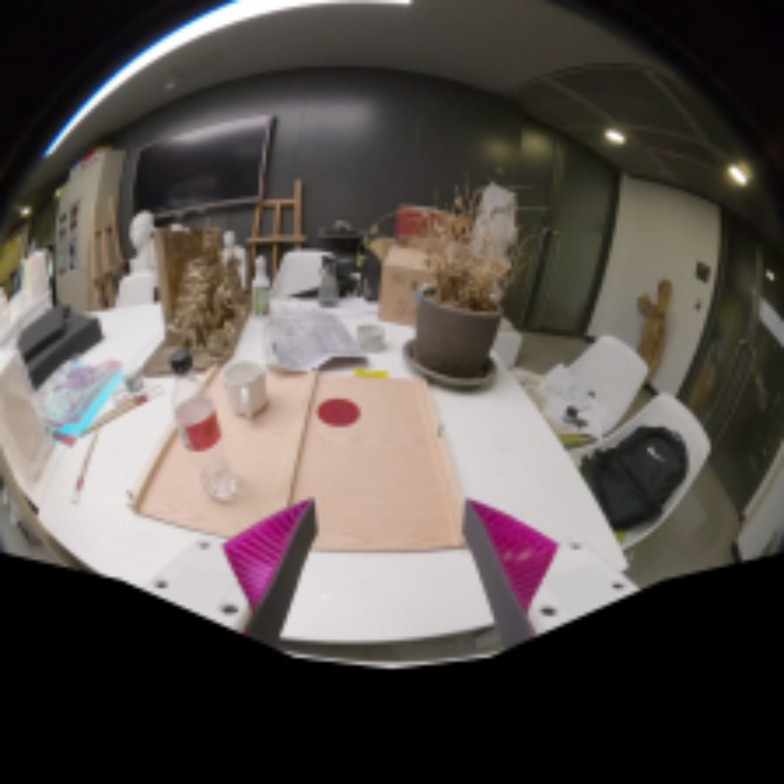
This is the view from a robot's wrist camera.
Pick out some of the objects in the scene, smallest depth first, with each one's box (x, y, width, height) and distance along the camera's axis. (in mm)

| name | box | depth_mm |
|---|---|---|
| clear plastic bottle | [172, 350, 66, 150] | 325 |
| wooden board | [133, 371, 333, 182] | 493 |
| white mug | [224, 360, 42, 56] | 605 |
| red round coaster | [318, 399, 42, 28] | 635 |
| potted dried plant | [413, 192, 112, 186] | 702 |
| brown carved sculpture | [164, 242, 84, 118] | 796 |
| newspaper | [266, 312, 102, 59] | 873 |
| clear plastic bottle | [252, 256, 18, 62] | 949 |
| cardboard box | [378, 245, 56, 81] | 982 |
| clear plastic bottle | [318, 256, 22, 52] | 1117 |
| white chair | [570, 336, 78, 98] | 1177 |
| white chair | [270, 248, 59, 50] | 1828 |
| wooden easel | [248, 178, 60, 102] | 2155 |

